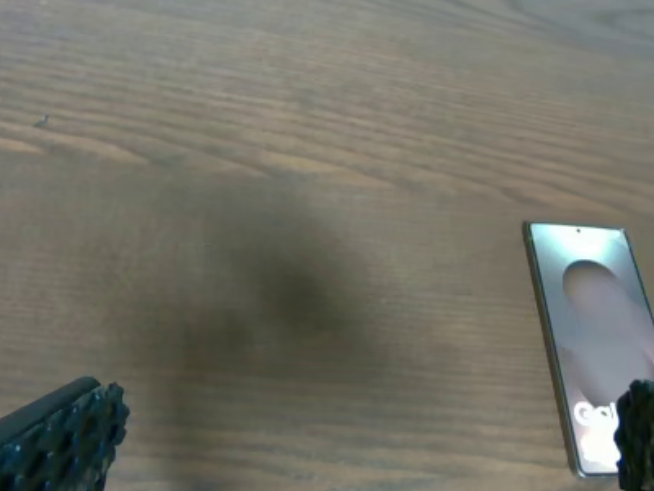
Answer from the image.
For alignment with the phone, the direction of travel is right.
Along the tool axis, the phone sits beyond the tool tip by 194 millimeters.
